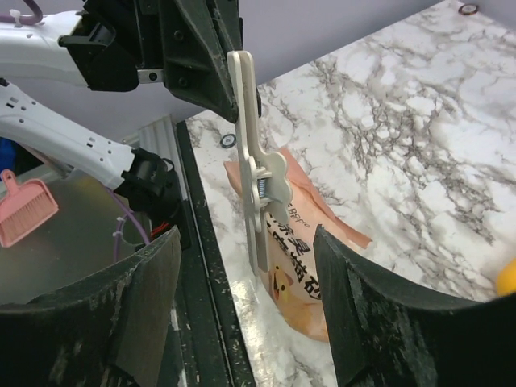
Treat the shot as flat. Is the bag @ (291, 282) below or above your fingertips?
below
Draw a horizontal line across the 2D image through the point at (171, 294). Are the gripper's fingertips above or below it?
above
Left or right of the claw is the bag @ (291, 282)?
right
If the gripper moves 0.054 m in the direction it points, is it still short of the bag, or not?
yes
